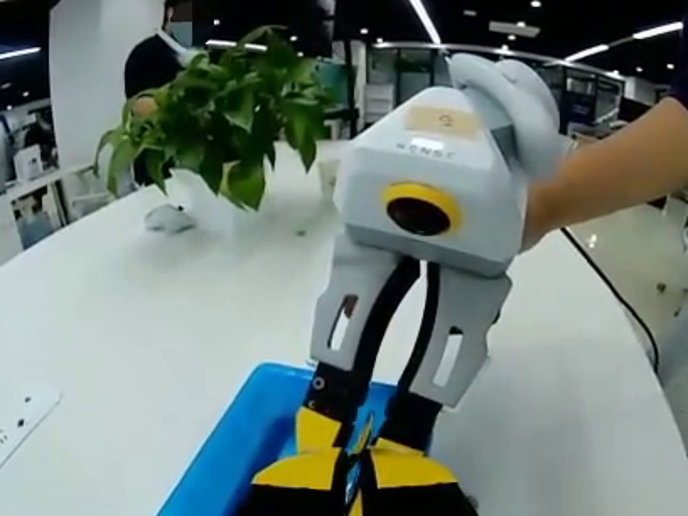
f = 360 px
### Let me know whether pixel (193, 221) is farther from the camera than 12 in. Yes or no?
Yes.

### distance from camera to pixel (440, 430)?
Close to 9.1 in.

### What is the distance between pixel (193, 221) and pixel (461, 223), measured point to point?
Straight line: 24.2 in.

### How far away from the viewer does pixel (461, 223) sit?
Looks like 4.7 in.

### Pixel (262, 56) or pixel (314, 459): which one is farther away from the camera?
That's pixel (262, 56).

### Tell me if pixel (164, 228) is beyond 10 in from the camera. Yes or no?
Yes.

